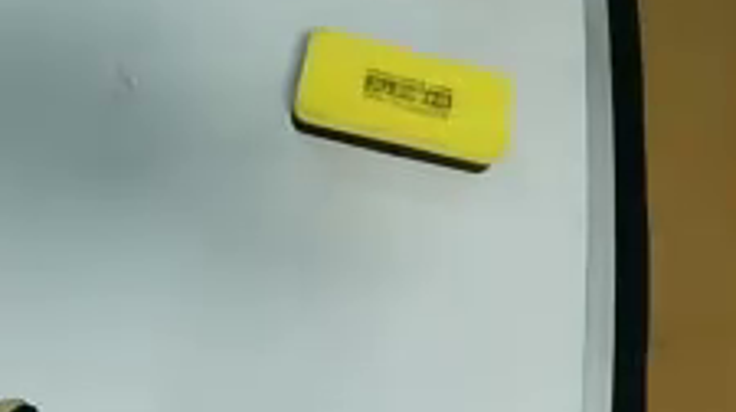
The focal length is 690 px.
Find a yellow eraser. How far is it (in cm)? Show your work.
Position in the image: (364, 89)
Opposite edges: (299, 75), (509, 128)
Apparent size = sqrt((509 - 299)^2 + (128 - 75)^2) = 217 px
Actual size: about 10.9 cm
Depth = focal length * actual size / apparent size = 690 * 10.9 / 217 = 34.7 cm
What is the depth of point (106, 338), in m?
0.28
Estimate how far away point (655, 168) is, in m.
1.39
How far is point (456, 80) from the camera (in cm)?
35.7
